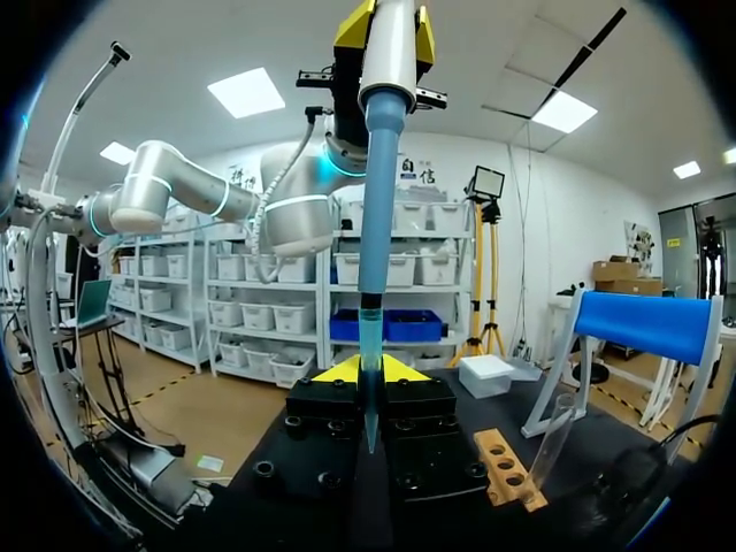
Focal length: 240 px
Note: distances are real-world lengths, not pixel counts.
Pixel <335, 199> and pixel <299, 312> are 1.09 meters apart.
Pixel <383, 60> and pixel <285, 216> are 0.29 meters apart.
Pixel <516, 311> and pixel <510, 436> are 2.39 meters apart.
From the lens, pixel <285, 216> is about 0.34 meters away.
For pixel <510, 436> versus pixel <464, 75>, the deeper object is pixel <464, 75>.
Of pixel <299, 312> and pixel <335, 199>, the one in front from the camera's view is pixel <299, 312>.
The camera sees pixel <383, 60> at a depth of 0.08 meters.
